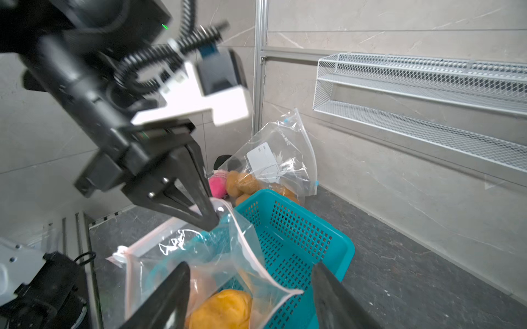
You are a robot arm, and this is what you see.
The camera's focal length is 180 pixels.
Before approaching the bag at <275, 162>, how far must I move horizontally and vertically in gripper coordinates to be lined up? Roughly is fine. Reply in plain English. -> Move the gripper 6cm to the right and 14cm down.
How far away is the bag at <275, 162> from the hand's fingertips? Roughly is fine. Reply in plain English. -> Looks like 44cm.
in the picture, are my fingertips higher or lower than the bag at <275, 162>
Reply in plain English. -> In the picture, the fingertips appear lower than the bag at <275, 162>.
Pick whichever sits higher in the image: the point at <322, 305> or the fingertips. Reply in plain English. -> The fingertips are higher in the image.
